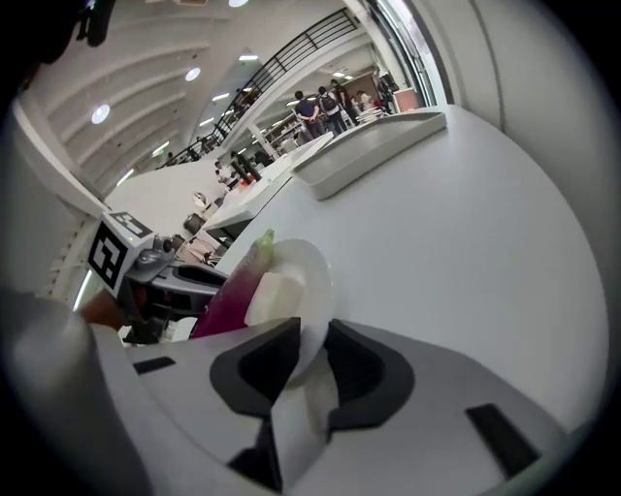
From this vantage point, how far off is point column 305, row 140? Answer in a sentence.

The estimated depth of point column 305, row 140 from the camera is 3.16 metres.

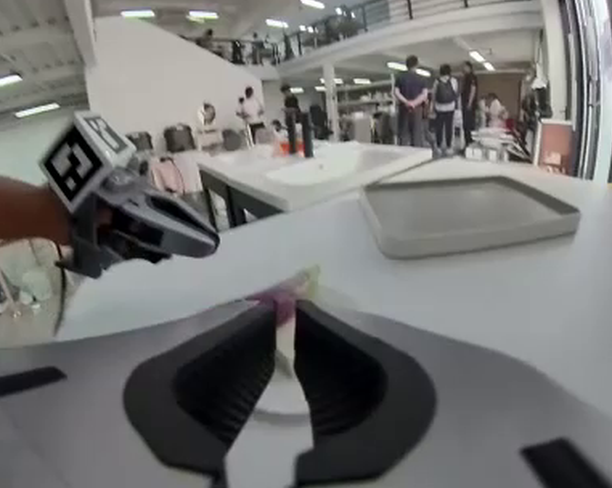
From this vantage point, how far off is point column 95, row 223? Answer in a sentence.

The estimated depth of point column 95, row 223 from the camera is 0.16 metres.

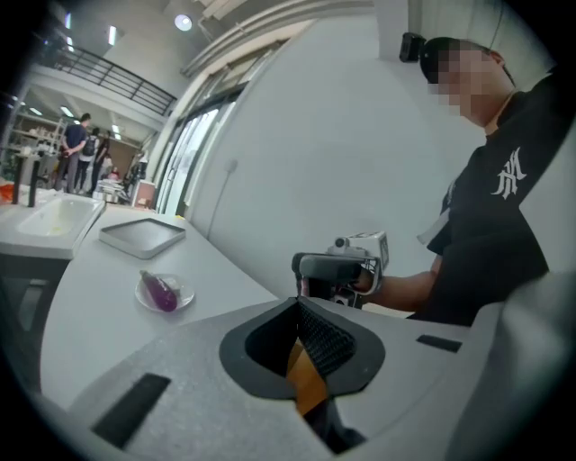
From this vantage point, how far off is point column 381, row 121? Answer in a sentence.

The estimated depth of point column 381, row 121 from the camera is 0.53 metres.

